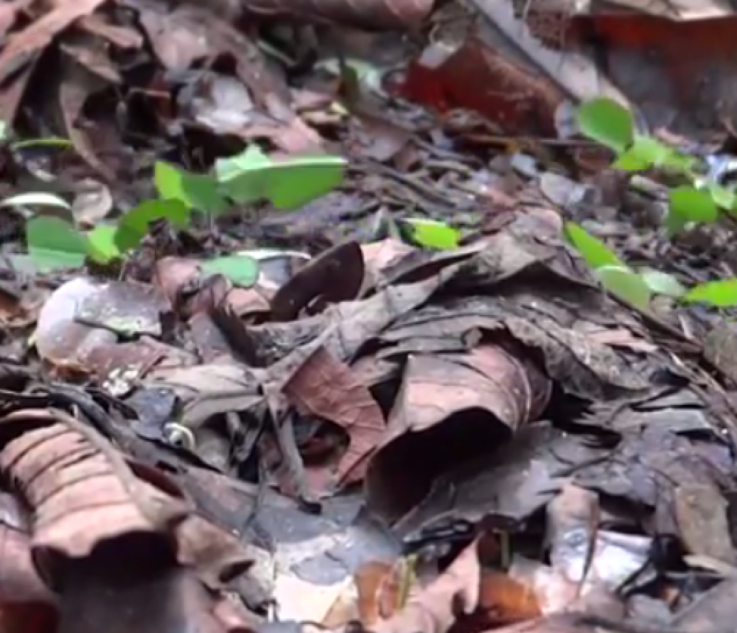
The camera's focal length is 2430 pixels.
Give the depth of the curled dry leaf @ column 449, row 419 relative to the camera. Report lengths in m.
0.656
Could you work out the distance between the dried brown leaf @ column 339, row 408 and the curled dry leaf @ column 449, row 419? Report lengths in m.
0.045
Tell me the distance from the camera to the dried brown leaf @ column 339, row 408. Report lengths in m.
0.689
